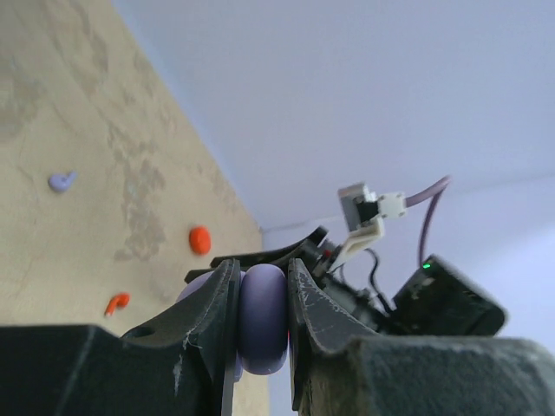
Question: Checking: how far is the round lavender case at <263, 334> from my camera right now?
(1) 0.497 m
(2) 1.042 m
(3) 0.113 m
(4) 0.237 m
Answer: 3

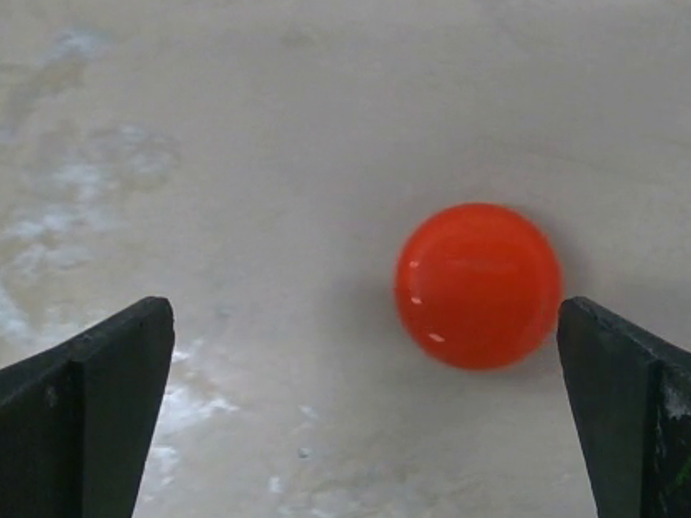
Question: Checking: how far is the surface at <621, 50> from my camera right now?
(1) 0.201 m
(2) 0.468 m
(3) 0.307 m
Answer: 1

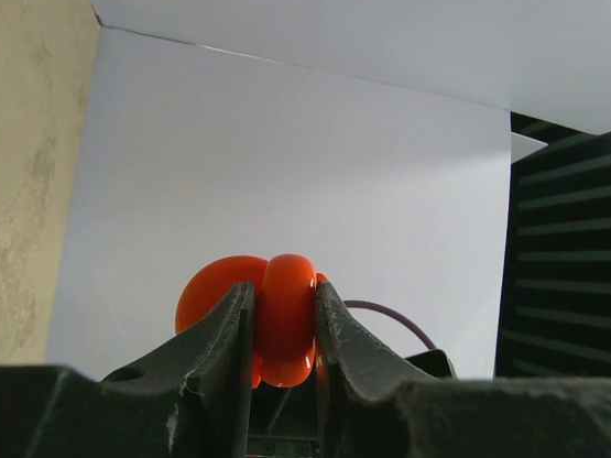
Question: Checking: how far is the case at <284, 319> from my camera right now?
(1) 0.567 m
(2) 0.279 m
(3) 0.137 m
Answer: 3

